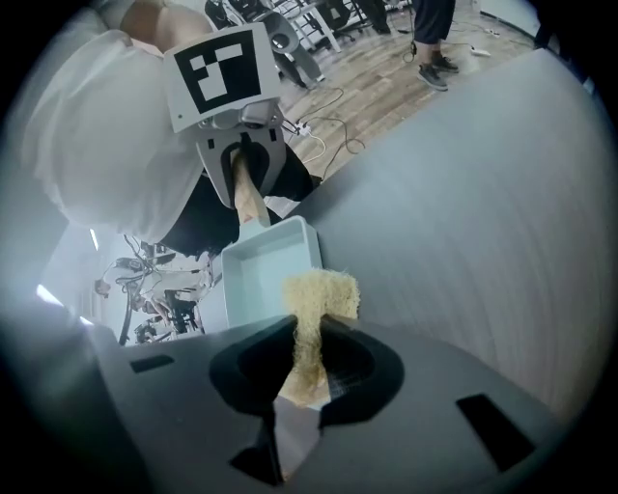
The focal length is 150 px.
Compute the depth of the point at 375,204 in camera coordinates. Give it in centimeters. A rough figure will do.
14 cm
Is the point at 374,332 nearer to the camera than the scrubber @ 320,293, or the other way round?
the point at 374,332
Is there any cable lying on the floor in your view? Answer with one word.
Yes
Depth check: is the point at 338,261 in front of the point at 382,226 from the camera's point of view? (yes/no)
no
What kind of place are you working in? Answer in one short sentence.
I am at a smooth grey table in an indoor room with a wood-look floor.
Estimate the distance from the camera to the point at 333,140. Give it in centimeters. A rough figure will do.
102 cm
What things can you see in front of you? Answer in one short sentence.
I can see a yellowish bristly brush, a pale dustpan-like tray, another gripper with a black-and-white marker, a grey table, and people in the background.
